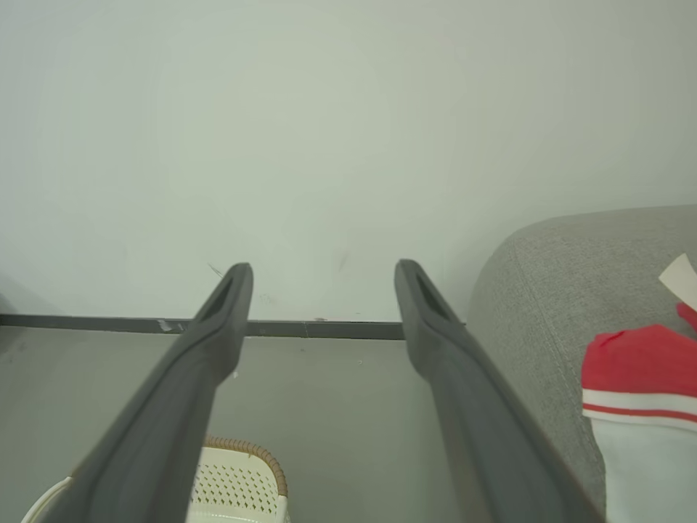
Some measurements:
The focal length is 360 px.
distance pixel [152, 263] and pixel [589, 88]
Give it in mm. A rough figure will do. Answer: 746mm
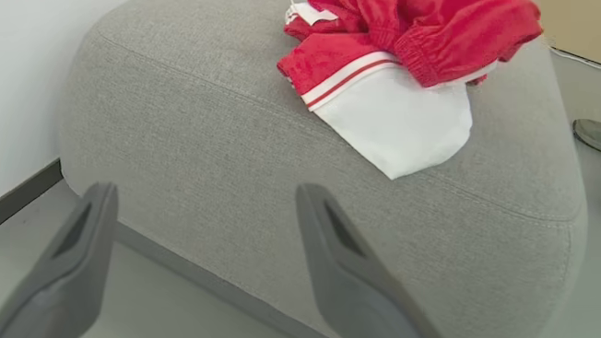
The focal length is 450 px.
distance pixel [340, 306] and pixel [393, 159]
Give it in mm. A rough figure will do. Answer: 312mm
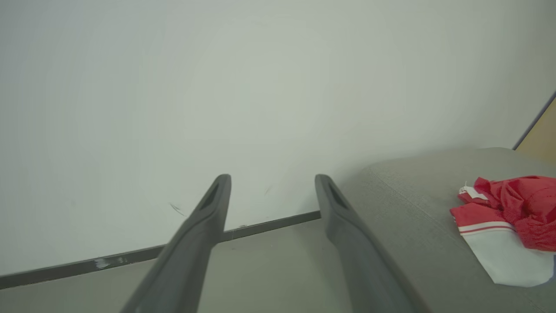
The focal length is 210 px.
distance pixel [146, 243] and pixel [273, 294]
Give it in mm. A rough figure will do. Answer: 361mm
